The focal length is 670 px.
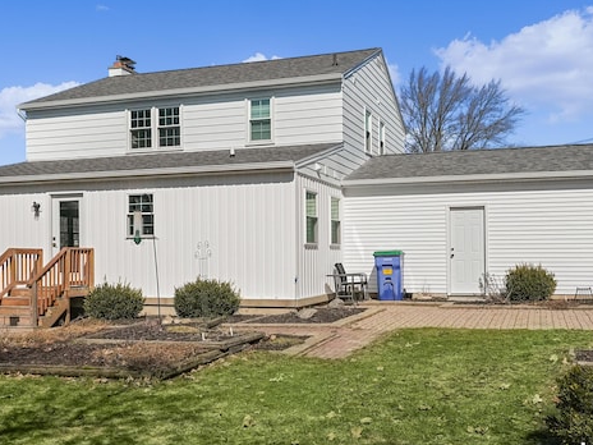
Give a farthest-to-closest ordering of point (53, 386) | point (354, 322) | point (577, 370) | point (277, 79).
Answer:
point (277, 79) → point (354, 322) → point (53, 386) → point (577, 370)

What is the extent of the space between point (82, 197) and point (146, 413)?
11.1 meters

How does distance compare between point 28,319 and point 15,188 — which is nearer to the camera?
point 28,319

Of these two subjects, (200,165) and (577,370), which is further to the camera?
(200,165)

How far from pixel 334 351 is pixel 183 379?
2.54 metres

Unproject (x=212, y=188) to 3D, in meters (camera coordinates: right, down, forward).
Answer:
(-1.90, -0.77, 15.27)

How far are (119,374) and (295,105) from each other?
38.7 feet

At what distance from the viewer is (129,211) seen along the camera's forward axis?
16084 millimetres

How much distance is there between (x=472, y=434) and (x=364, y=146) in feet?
50.8

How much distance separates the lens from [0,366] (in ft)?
27.9

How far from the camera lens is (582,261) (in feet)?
53.4

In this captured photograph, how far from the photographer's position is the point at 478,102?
40.1m

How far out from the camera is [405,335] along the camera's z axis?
10.8 m

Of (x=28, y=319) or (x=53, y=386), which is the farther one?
(x=28, y=319)

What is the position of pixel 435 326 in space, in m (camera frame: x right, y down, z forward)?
(2.48, 1.86, 12.02)

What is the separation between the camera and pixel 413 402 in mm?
6545

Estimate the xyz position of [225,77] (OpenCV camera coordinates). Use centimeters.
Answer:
(-210, -430, 1983)

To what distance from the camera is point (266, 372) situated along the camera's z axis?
317 inches

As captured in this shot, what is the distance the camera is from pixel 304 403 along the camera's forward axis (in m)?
6.58

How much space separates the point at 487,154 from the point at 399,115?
23.8ft

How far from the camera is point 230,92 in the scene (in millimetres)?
18763

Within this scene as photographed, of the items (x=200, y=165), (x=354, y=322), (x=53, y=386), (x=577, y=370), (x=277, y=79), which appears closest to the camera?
(x=577, y=370)

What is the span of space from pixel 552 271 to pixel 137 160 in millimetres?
11061
